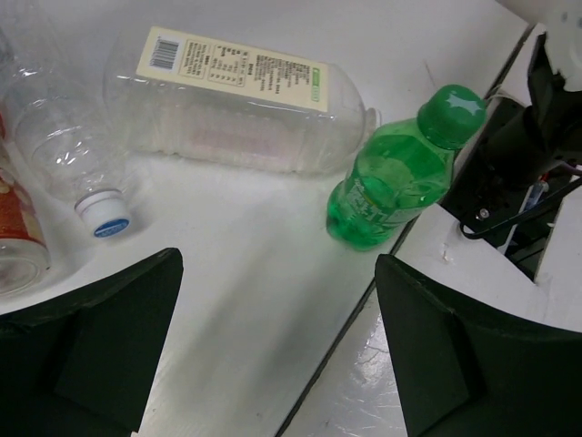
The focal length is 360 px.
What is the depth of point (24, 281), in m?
0.234
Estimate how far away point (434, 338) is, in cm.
8.9
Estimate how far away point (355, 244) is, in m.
0.299
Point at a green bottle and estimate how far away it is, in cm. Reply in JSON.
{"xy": [400, 174], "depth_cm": 22.0}
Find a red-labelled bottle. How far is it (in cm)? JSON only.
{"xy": [18, 228], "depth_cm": 21.0}
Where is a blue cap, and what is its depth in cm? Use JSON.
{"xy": [111, 226], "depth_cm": 24.7}
